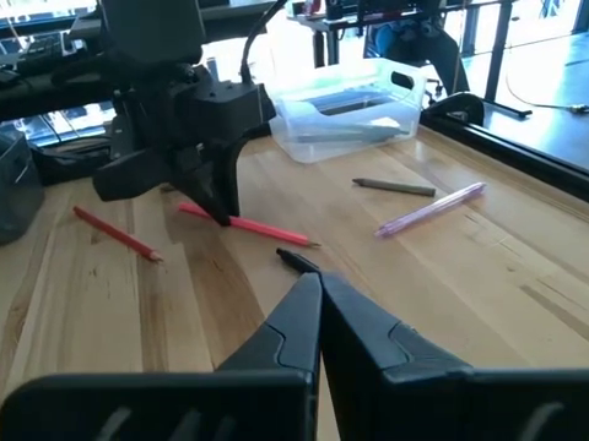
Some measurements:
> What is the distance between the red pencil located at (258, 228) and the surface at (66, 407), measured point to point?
34.9cm
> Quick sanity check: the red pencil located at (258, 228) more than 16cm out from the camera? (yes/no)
Yes
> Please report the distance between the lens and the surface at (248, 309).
29.9cm
